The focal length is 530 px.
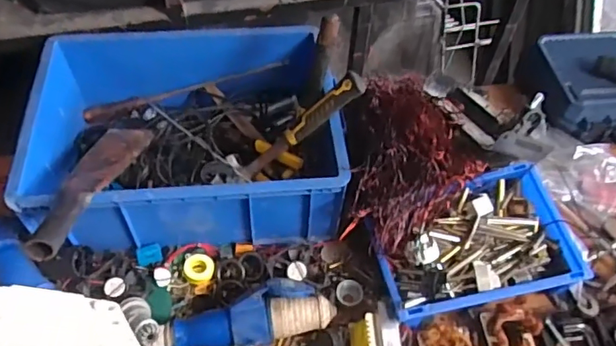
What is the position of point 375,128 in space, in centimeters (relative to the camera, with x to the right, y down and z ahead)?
(10.4, -6.8, 80.5)

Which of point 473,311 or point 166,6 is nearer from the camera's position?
point 473,311

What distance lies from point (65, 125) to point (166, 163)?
0.647 ft

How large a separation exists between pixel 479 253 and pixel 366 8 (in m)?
0.546

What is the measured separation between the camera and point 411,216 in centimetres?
84.4

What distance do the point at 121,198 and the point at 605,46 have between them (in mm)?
1006

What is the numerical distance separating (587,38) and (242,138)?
740 millimetres

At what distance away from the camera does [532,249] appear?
819 millimetres

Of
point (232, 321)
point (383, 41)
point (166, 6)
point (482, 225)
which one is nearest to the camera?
point (232, 321)

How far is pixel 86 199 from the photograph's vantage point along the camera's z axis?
28.18 inches

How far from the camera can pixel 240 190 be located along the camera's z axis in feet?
2.504

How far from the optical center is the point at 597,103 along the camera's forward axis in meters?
1.005

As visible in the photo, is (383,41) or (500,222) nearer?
(500,222)

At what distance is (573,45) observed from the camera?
3.651 feet

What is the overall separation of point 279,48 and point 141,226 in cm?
41.8

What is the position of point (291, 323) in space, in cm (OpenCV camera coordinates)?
(-2.4, 22.1, 77.0)

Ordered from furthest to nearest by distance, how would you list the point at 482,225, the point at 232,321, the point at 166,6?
the point at 166,6, the point at 482,225, the point at 232,321

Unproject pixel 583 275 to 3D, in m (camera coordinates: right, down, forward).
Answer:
(0.426, 0.158, 0.807)

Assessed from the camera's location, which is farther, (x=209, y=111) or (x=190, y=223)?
(x=209, y=111)

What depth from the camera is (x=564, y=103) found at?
102.6cm

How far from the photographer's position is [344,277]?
2.902 ft

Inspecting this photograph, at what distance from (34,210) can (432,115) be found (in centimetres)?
59.8

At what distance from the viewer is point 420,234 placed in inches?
32.81
